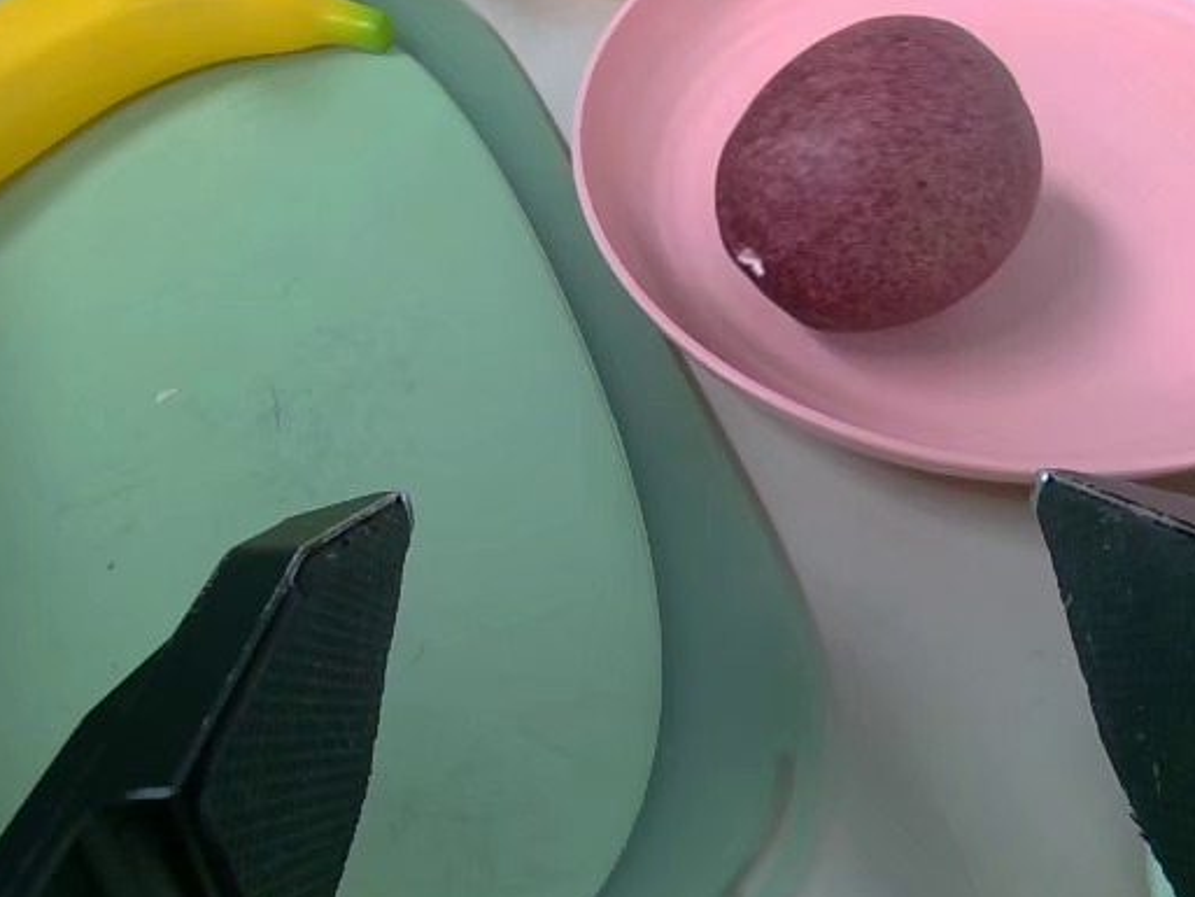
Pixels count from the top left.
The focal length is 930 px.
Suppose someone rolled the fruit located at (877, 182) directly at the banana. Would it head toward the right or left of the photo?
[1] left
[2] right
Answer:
[1] left
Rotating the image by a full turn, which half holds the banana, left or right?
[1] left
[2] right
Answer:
[1] left
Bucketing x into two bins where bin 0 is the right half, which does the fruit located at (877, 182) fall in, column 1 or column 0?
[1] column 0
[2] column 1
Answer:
[1] column 0
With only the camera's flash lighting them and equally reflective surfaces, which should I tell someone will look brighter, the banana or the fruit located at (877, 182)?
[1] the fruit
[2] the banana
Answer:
[1] the fruit
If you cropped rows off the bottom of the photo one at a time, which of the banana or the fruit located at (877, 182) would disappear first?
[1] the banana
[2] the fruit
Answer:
[2] the fruit
